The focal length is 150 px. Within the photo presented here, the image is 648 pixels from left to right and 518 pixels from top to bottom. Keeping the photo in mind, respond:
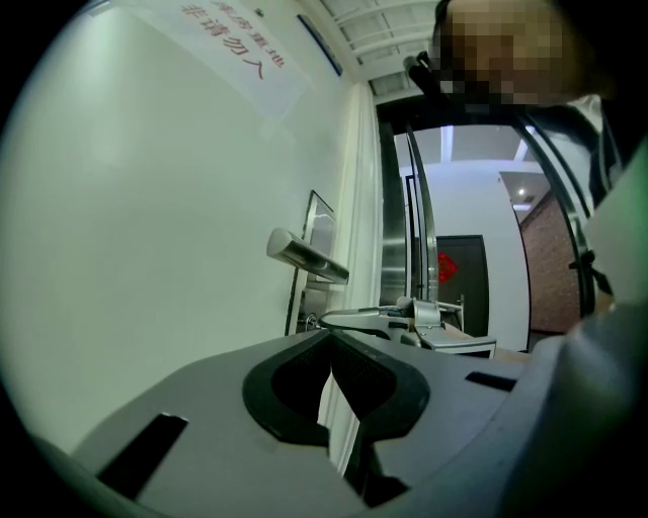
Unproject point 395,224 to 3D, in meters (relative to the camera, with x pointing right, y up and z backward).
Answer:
(0.313, 0.153, -0.640)

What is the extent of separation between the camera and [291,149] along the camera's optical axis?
7.52 inches

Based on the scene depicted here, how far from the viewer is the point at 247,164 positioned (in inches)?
5.41

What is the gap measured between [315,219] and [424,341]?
0.207 meters

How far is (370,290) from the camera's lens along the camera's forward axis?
0.313m

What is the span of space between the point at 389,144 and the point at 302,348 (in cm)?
113.5

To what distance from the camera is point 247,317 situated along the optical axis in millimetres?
140

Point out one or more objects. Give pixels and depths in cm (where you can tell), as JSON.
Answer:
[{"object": "brick-coloured wall", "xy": [553, 263]}, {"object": "dark door", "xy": [467, 296]}, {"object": "pale ceiling", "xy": [359, 20]}, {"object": "red ornament", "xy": [449, 267], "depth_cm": 289.8}]

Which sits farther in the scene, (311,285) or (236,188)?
(311,285)

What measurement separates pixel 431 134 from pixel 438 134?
16.0cm

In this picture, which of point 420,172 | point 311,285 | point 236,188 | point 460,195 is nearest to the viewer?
point 236,188

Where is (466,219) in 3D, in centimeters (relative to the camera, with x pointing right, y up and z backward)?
(300.6, 83.9, -252.4)

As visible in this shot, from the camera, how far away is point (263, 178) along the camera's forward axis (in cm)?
15.7

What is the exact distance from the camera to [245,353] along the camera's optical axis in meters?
0.070

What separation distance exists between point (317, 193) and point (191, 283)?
0.709 feet

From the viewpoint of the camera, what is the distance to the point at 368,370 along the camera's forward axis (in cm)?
6.9

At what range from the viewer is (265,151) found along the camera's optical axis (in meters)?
0.155

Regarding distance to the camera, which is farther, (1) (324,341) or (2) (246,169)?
(2) (246,169)
